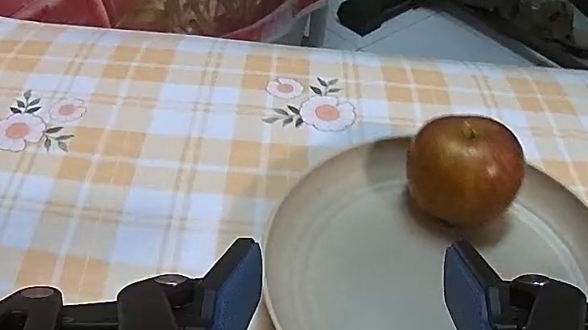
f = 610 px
1. Is the width of the dark red apple under 30 mm? Return a boolean.
False
2. Looking at this image, is the dark red apple placed to the right or the left of the beige plate near x=351, y=261?
Right
3. In the wrist camera image, does the dark red apple need to be moved right or left to be at the orange-and-white checked cloth near x=85, y=162?
Left
4. To reach the orange-and-white checked cloth near x=85, y=162, which vertical direction in the picture must the beige plate near x=351, y=261 travel?
Up
5. Image-space vertical direction of the dark red apple relative to the beige plate near x=351, y=261: up or down?
Up
